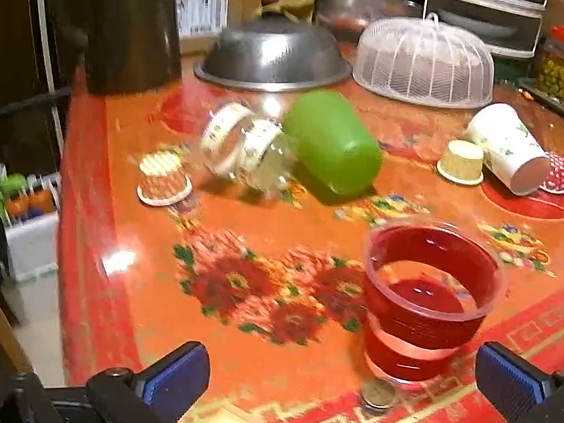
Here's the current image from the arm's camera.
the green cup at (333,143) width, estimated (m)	0.063
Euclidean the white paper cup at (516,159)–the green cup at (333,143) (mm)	178
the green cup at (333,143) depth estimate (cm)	35.3
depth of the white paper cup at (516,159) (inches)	15.4
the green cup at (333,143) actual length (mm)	102
